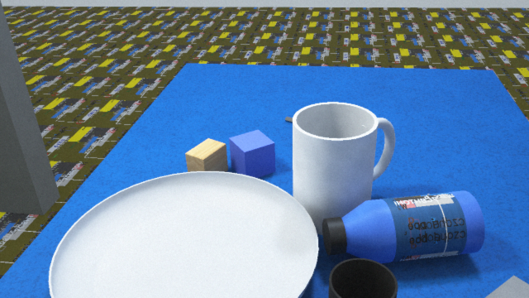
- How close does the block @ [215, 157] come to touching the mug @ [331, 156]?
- About 3.7in
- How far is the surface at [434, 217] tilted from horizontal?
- About 35°
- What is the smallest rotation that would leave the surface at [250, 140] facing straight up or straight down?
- About 0°
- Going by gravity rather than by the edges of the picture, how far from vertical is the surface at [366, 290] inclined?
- About 2°
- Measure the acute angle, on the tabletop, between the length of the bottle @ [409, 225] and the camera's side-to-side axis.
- About 7°
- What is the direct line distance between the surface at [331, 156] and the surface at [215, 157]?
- About 6.2in
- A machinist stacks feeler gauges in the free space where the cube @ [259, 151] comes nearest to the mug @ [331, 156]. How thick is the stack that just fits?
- About 2.1in
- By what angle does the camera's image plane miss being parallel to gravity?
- About 30°
